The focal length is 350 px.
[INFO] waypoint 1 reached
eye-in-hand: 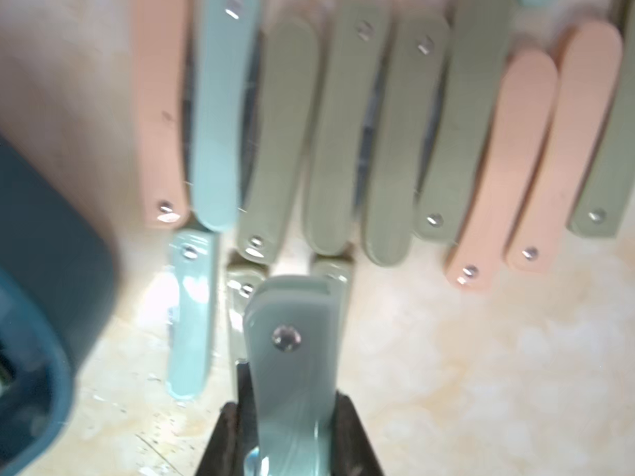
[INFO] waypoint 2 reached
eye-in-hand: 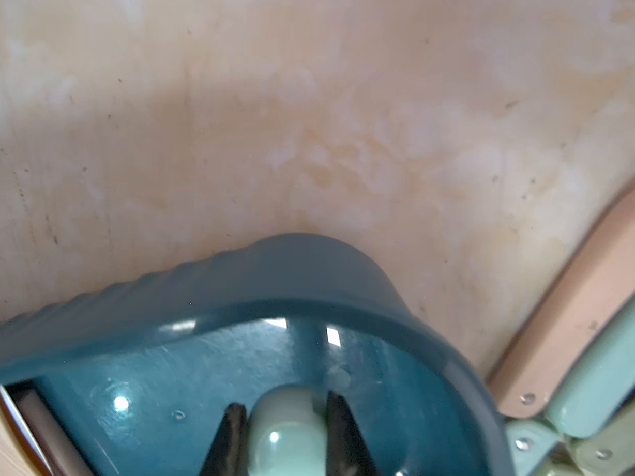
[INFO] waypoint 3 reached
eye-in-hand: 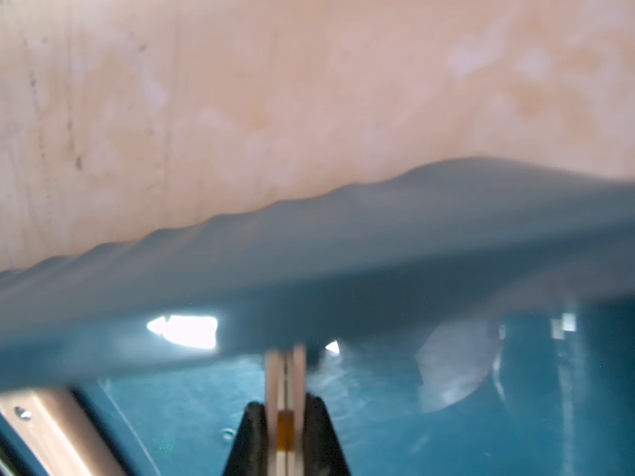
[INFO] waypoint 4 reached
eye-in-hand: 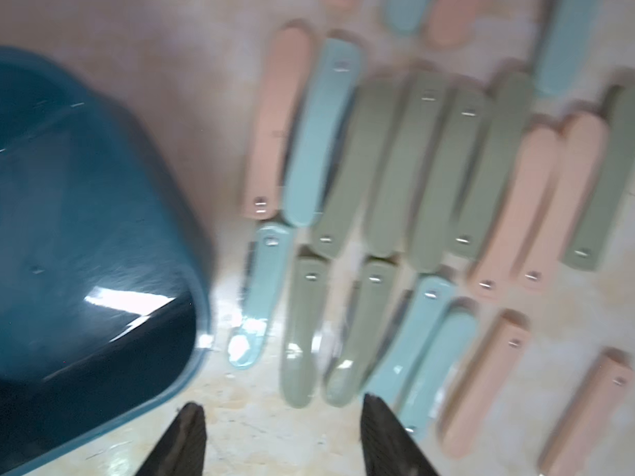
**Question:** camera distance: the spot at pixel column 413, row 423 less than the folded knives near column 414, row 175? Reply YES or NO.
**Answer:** NO

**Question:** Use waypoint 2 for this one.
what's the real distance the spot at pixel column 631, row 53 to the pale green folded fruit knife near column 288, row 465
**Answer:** approximately 6 inches

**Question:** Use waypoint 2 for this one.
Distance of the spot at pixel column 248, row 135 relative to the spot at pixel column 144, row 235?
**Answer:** approximately 2 inches

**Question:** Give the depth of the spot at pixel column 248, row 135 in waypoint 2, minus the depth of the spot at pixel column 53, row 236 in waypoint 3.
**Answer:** 1 inch

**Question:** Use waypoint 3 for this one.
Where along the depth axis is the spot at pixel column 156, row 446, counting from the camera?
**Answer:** approximately 5 inches

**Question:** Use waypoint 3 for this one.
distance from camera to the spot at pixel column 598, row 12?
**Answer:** approximately 3 inches

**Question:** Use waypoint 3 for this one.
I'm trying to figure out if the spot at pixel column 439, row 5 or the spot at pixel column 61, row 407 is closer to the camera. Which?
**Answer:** the spot at pixel column 439, row 5

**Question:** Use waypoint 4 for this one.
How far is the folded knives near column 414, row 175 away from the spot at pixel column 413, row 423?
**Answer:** approximately 6 inches

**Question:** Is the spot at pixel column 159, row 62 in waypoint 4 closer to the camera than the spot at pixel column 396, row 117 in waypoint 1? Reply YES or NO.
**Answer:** NO

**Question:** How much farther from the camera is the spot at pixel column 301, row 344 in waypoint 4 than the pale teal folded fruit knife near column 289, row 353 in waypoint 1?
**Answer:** 6 inches

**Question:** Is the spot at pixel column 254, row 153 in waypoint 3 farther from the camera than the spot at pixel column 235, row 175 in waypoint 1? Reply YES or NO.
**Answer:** NO

